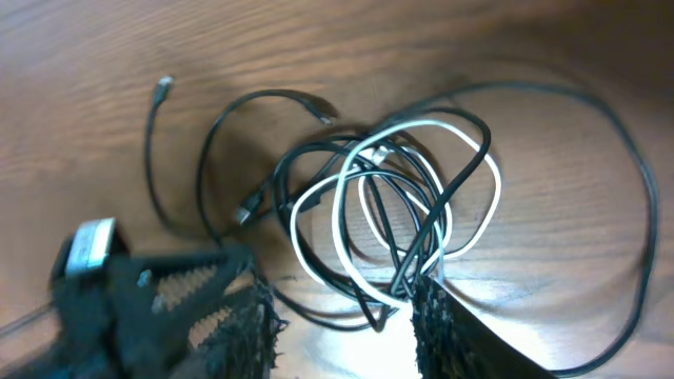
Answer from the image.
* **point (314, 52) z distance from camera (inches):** 11.7
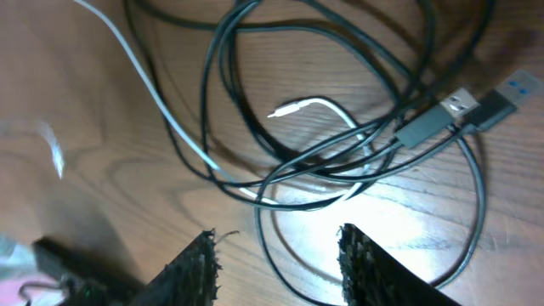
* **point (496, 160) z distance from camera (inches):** 6.3
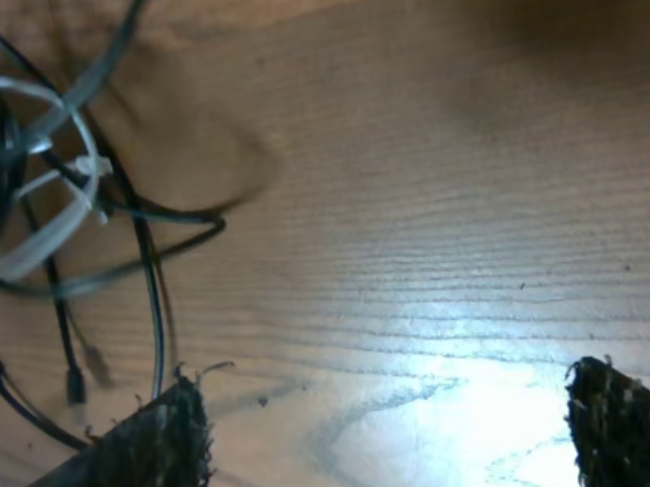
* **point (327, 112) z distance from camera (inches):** 8.8
